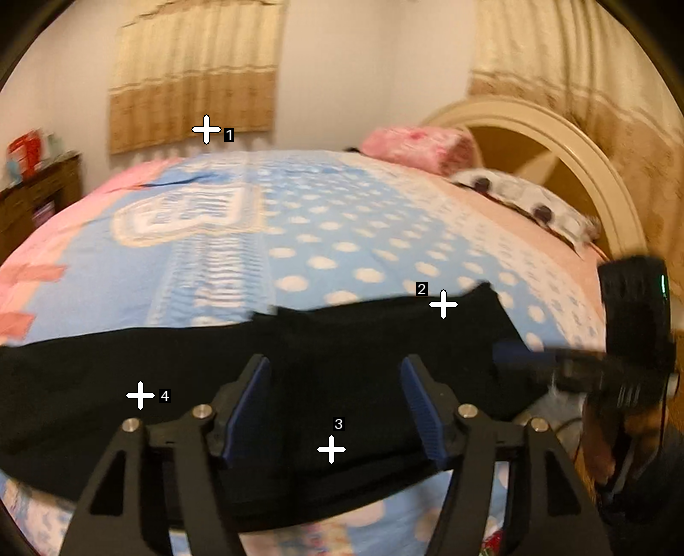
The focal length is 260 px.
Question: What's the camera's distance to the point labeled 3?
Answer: 142 mm.

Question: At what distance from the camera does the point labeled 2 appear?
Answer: 259 mm.

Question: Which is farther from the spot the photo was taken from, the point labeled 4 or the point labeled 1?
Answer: The point labeled 1.

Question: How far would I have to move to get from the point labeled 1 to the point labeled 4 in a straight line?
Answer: 2238 mm.

